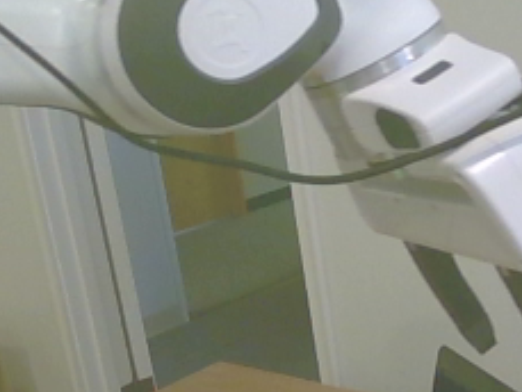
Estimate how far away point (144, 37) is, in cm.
41.1
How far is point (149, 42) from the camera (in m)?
0.412
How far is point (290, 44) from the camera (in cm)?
43.0
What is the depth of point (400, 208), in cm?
56.3
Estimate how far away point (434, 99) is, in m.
0.446
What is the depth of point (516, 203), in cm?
44.9
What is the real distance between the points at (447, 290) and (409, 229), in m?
0.059
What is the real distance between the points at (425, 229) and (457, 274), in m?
0.067
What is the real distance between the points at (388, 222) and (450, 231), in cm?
8.1
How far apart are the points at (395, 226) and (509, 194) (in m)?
0.149
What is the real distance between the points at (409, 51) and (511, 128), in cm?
7.0
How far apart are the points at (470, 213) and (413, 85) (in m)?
0.075
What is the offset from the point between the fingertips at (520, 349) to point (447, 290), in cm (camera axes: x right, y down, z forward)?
-4.6, -3.8, 1.8
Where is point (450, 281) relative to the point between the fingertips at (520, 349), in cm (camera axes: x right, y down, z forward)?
-4.4, -4.4, 1.7
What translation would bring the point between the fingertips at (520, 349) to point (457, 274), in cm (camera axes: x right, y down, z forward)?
-3.9, -4.9, 1.9
